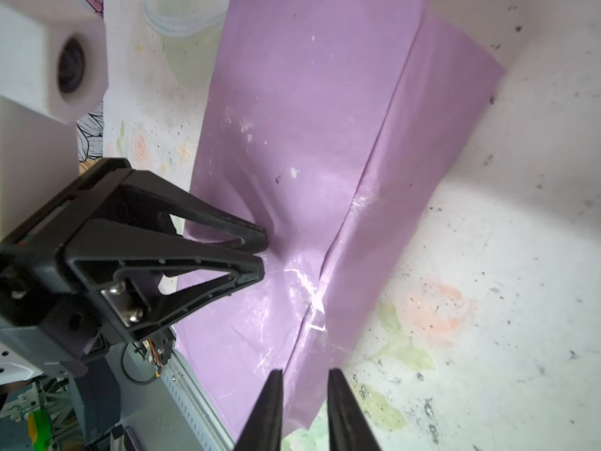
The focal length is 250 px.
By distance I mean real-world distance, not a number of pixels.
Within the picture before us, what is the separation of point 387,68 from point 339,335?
5.20 inches

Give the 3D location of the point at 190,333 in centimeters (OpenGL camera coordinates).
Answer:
(-9.5, -8.8, -21.5)

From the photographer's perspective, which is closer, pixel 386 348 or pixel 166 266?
pixel 166 266

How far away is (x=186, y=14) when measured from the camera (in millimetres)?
313

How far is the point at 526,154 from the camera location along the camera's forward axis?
0.134 metres

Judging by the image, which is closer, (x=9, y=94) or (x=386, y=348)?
(x=9, y=94)

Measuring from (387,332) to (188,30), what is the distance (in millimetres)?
376

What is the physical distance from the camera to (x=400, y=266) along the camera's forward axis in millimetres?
179

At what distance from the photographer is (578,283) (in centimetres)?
12.5

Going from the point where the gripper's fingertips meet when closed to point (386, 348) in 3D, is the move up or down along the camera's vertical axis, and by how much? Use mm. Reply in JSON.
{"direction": "down", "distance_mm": 34}

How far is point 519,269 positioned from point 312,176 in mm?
127

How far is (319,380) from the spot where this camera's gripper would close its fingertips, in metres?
0.083

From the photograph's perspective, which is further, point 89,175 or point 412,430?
point 412,430

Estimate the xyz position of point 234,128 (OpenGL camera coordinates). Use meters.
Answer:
(-0.041, 0.055, -0.159)

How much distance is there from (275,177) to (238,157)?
0.034 m

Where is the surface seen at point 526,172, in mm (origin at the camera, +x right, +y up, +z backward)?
(122, 26, -135)

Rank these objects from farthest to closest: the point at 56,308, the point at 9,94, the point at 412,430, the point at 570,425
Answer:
1. the point at 412,430
2. the point at 570,425
3. the point at 56,308
4. the point at 9,94

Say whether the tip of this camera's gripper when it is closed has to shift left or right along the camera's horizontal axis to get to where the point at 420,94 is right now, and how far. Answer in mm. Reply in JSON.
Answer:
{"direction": "right", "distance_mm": 48}

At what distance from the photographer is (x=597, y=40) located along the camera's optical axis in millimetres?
117

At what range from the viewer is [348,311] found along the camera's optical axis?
14.7 cm

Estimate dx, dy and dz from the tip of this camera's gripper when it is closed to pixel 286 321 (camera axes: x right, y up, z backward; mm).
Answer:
(-9, 2, -55)

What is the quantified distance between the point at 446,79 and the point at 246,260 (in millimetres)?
116

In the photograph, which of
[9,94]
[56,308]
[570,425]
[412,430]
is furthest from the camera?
[412,430]

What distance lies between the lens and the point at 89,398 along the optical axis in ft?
2.035

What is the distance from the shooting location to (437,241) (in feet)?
0.537

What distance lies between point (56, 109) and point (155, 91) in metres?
0.338

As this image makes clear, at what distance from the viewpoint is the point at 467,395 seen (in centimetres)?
15.9
